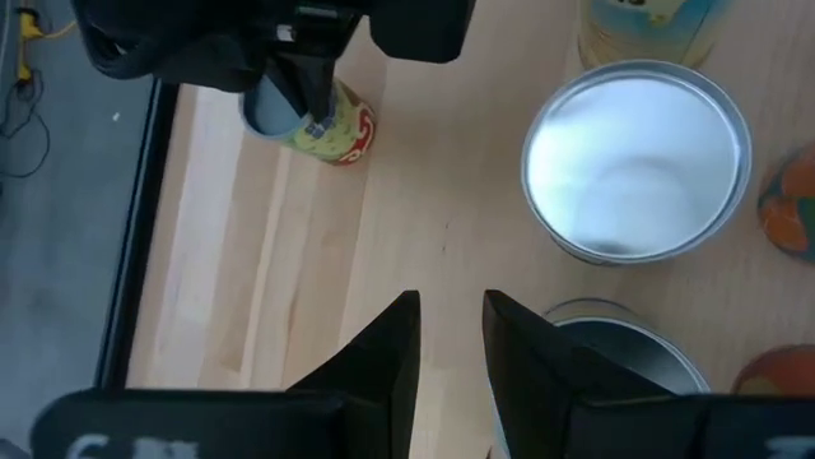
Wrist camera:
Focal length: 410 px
Q: aligned with the white-topped can seen at (633, 161) within 4 cm? Return a boolean.
A: False
Q: If the end effector travels 2 cm straight along where it's pointed, does it stop short of the white-topped can seen at (633, 161)? Return a boolean.
A: True
